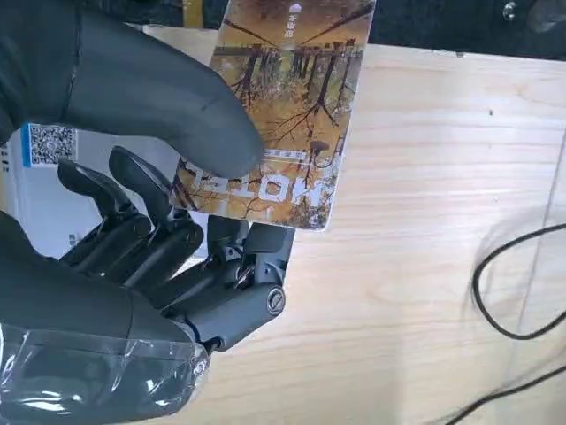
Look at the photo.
Seen from the camera, the sensor at column 51, row 190 lies at a depth of 184 millimeters.
The distance from the camera to the spot at pixel column 29, row 183 exceeds that to the spot at pixel column 276, row 235 by 52 millimeters.
The spot at pixel column 276, row 235 lies at a distance from the sensor at column 51, row 190 of about 129 millimeters.
